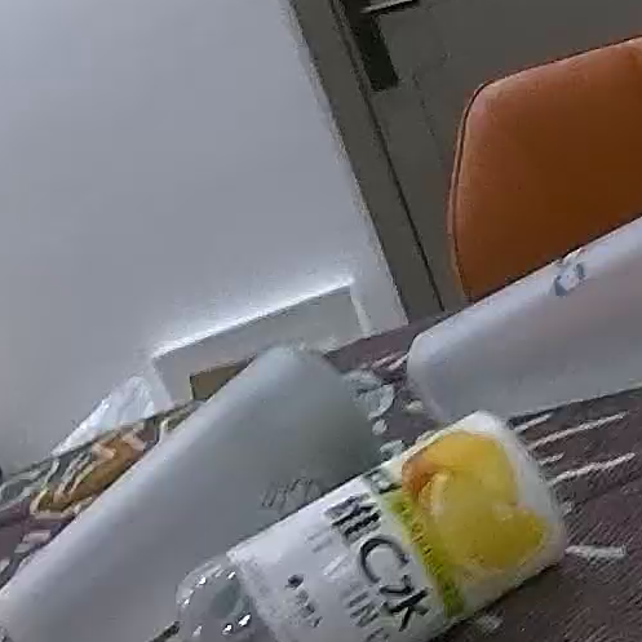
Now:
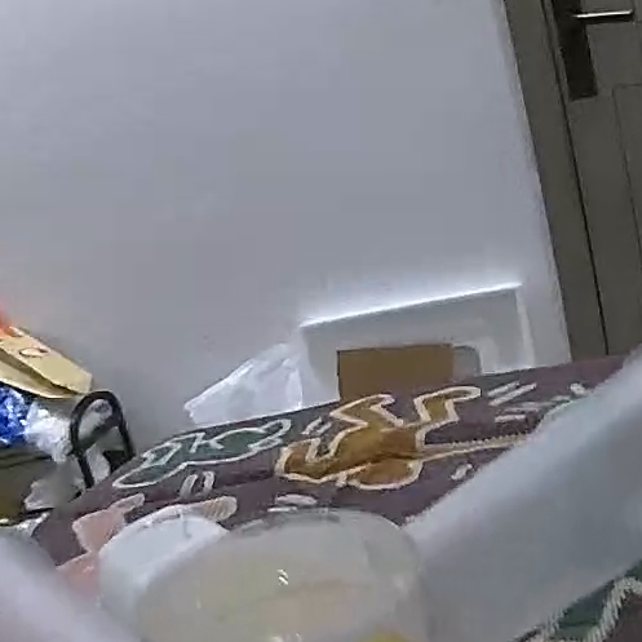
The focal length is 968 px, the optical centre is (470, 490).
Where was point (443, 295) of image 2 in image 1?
[282, 302]
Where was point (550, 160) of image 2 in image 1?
[363, 154]
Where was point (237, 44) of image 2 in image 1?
[48, 93]
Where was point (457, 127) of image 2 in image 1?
[269, 137]
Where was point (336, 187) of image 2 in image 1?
[163, 216]
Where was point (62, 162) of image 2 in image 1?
out of view
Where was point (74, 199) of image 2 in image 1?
out of view
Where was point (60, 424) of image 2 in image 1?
out of view
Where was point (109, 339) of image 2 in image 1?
out of view
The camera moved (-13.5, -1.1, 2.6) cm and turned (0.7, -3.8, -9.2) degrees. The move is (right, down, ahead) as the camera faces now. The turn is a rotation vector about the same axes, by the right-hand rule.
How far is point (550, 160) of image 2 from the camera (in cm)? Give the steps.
Match in image 1: (363, 154)
Lens distortion: too large to triangulate
Estimated depth ≈ 172.9 cm
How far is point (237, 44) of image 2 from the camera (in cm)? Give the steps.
Match in image 1: (48, 93)
Lens distortion: too large to triangulate
Estimated depth ≈ 168.9 cm
